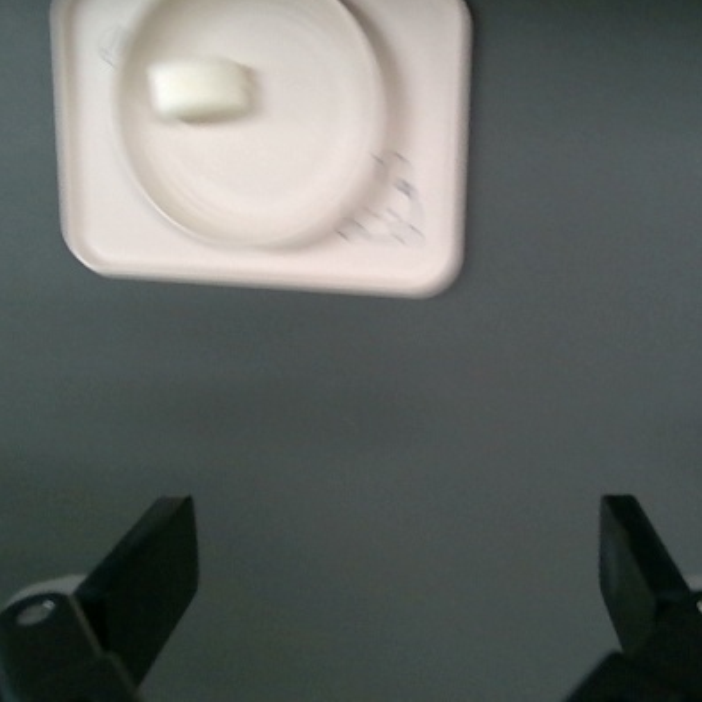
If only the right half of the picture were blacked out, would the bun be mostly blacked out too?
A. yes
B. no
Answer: B
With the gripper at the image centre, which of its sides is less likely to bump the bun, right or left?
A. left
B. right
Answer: B
